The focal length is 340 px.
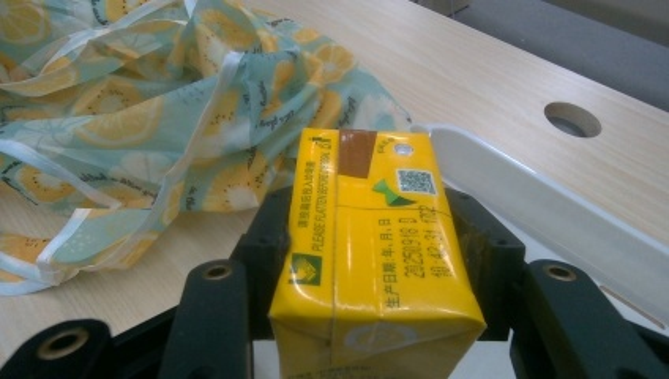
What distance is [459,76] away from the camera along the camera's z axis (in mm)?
346

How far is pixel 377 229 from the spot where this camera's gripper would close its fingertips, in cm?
3.1

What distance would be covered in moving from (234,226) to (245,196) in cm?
3.8

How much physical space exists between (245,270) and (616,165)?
335mm

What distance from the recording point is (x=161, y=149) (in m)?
0.179

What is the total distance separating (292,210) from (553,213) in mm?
200

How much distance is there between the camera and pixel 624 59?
1.680m

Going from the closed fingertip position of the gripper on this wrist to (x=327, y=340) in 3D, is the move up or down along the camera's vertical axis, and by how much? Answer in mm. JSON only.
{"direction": "down", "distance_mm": 24}

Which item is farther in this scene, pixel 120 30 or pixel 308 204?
pixel 120 30

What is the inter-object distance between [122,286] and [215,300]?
0.168m

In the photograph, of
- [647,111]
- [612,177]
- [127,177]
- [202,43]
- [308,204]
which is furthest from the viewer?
[647,111]

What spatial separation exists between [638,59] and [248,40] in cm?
220.9

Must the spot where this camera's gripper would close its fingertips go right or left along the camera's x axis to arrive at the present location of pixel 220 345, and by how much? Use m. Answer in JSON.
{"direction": "left", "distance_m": 0.026}

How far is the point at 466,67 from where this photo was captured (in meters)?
0.358

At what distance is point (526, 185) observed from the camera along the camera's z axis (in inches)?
8.65

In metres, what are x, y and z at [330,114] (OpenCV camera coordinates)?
(-0.002, -0.052, 0.234)

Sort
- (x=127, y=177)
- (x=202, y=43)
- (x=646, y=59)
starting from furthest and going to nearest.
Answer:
(x=646, y=59), (x=202, y=43), (x=127, y=177)

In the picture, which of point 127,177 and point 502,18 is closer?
point 127,177

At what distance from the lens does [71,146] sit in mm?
176

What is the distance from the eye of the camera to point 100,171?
0.599 ft

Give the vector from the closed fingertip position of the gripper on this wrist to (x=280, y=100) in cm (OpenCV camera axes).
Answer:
(-3.9, -6.0, 8.3)

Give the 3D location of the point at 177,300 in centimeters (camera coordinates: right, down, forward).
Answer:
(-8.7, 6.1, 19.0)

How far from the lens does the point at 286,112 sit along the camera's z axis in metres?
0.196

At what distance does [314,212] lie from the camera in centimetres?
8.6

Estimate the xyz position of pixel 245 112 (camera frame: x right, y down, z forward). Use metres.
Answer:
(-0.044, -0.040, 0.174)

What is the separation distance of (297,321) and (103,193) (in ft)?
0.578

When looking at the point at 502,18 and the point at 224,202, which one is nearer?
the point at 224,202
